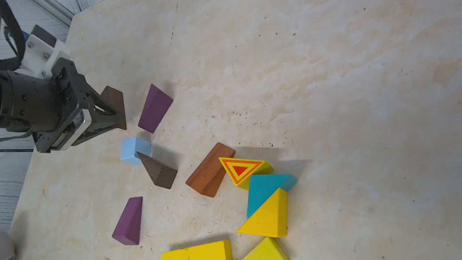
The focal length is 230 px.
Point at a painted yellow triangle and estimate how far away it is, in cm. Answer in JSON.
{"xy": [241, 168], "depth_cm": 23.7}
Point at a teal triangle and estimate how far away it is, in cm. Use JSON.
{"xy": [266, 183], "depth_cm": 21.9}
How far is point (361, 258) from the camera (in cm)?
19.3
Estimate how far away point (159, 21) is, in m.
0.421
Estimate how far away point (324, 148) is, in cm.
22.7
